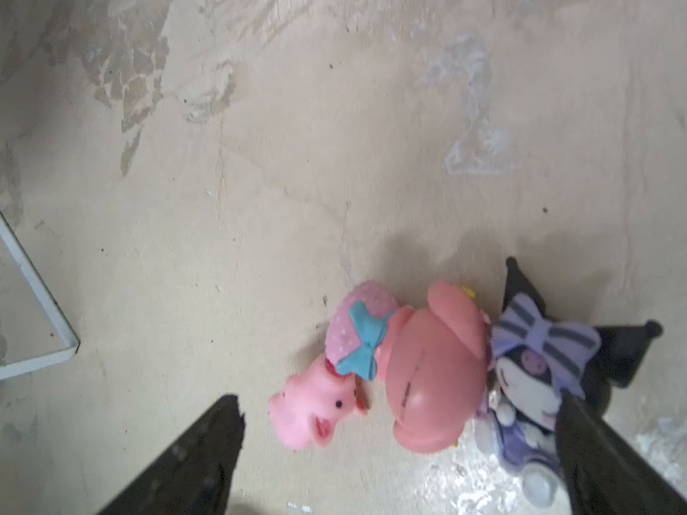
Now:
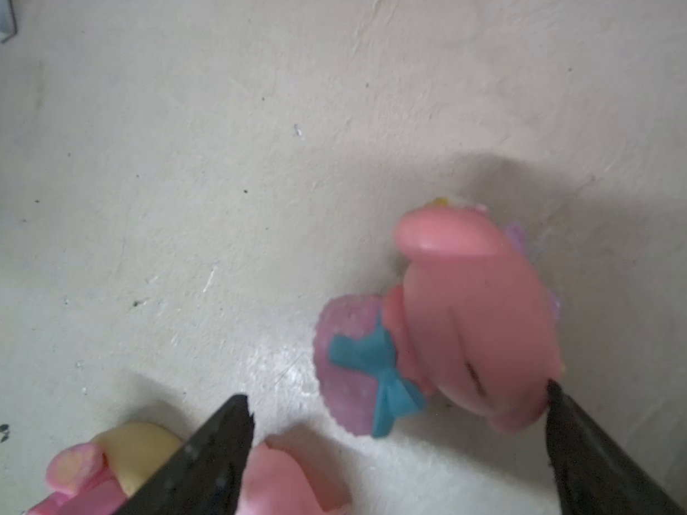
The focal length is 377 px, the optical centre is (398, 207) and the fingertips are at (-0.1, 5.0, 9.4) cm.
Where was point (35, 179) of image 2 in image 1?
[119, 418]
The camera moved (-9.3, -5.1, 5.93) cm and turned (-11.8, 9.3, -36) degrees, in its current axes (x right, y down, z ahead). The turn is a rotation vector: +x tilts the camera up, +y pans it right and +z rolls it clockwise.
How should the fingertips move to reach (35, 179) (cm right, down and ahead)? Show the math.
Match in image 1: (119, 418)
Lens distortion: small, but non-square pixels can throw off triangulation
Depth ≈ 17.1 cm
Right of the camera ≈ -16.6 cm
Down from the camera ≈ -1.2 cm
Offset = (right, down, depth) - fingertips = (-16.6, -1.2, 17.1) - (-0.1, 5.0, 9.4) = (-16.5, -6.2, 7.7) cm
Is that point where the fingertips would close? no
